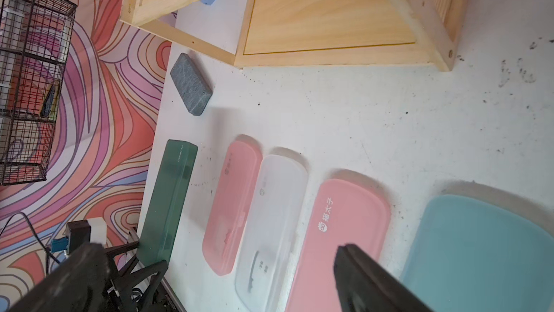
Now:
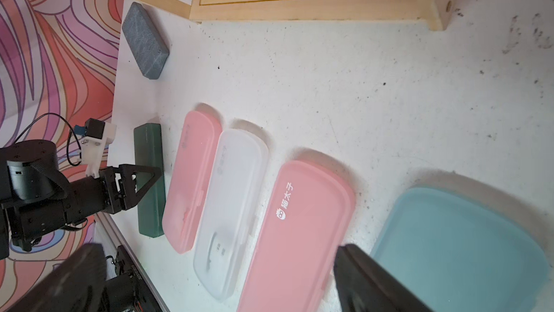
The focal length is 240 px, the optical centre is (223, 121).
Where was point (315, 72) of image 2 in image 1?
[347, 105]
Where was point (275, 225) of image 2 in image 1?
[318, 238]
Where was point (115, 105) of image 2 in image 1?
[155, 140]
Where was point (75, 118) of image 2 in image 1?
[120, 150]
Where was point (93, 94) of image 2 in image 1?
[137, 130]
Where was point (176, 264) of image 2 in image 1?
[215, 289]
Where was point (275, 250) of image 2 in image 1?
[318, 262]
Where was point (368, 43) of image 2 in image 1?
[390, 81]
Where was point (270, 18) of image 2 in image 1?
[307, 63]
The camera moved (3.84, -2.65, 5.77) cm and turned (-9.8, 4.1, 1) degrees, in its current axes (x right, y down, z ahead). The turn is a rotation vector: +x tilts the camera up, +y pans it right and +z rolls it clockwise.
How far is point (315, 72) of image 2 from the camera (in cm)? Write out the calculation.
In image 1: (347, 105)
Lens distortion: small
Without the rotation = (347, 105) rotated by (9.8, -4.1, -1) degrees = (328, 62)
Disparity in x = 328 - 315 = 13 px
Pixels from centre = 328 - 223 = 105 px
Depth = (focal length * move right - pixels from centre * move ahead) / disparity = (240 * 3.84 - 105 * 5.77) / 13 = (921.6 - 605.85) / 13 = 315.75 / 13 = 24.3 cm
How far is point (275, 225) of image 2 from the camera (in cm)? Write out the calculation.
In image 1: (318, 238)
Lens distortion: small, but non-square pixels can throw off triangulation
Estimated depth: about 26.0 cm
